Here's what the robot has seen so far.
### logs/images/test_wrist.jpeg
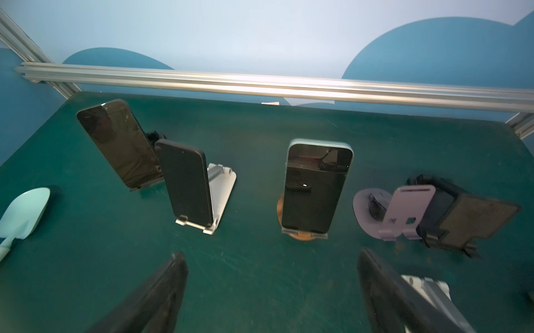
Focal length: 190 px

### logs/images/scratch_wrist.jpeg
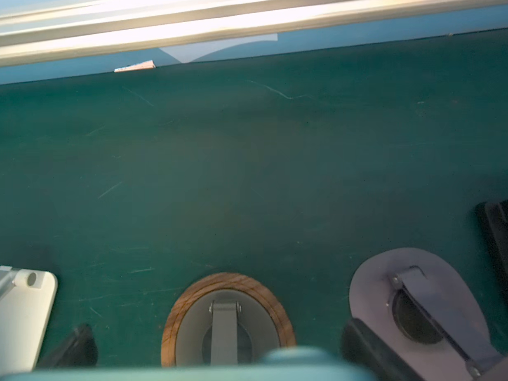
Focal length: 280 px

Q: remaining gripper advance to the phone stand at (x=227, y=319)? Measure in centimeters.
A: around 5.9cm
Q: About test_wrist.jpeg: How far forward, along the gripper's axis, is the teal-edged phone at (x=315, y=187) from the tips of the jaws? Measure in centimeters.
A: around 12.5cm
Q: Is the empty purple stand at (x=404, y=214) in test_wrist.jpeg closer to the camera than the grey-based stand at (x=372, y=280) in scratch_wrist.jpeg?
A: no
